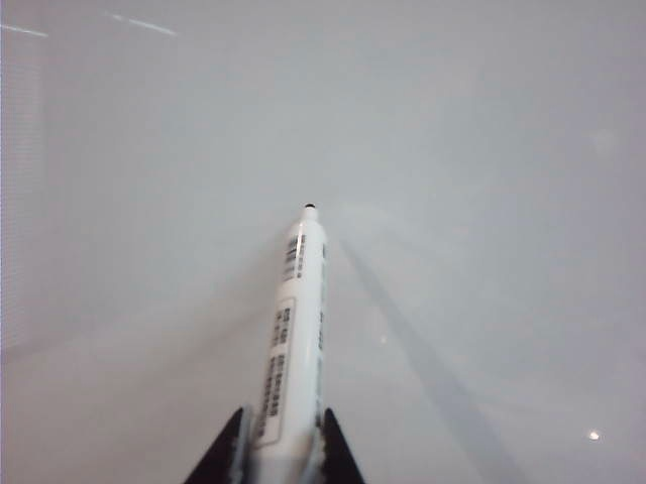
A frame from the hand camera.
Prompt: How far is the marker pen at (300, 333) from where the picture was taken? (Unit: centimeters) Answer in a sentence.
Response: In camera coordinates, the marker pen at (300, 333) has a depth of 12.3 cm.

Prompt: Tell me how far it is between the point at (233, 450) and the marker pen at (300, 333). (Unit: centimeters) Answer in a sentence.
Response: The actual distance between the point at (233, 450) and the marker pen at (300, 333) is close to 4.3 cm.

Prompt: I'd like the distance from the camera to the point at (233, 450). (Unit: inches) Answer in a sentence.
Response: The point at (233, 450) lies at roughly 3.3 in from the camera.

